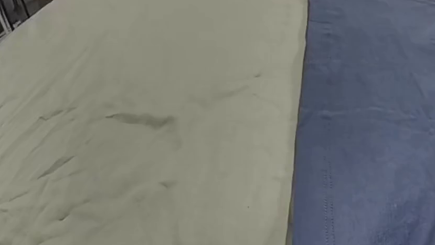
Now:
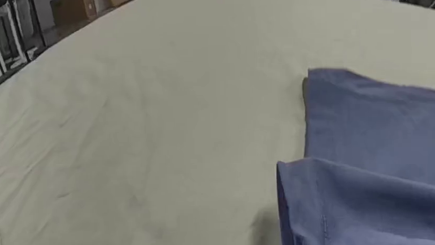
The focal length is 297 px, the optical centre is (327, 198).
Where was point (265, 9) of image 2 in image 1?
out of view
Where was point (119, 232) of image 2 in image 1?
[180, 57]
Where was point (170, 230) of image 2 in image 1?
[220, 51]
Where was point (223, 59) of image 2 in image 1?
out of view
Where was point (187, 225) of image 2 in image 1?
[232, 48]
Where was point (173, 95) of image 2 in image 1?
out of view
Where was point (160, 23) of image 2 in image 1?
out of view
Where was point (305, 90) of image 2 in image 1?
out of view
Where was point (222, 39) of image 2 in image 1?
out of view
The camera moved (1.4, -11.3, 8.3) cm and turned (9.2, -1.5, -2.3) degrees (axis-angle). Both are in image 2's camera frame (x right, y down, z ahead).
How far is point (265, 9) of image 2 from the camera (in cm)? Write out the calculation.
In image 1: out of view, so can't triangulate
Estimated depth ≈ 53.4 cm
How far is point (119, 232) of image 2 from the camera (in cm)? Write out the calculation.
In image 1: (180, 57)
Lens distortion: too large to triangulate
Estimated depth ≈ 16.0 cm
